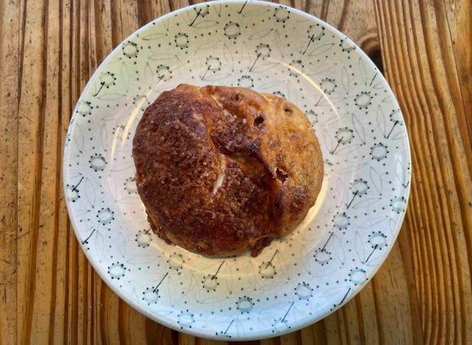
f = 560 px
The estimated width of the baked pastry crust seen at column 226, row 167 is 103 millimetres.
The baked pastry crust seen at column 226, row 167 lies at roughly 301 millimetres from the camera.
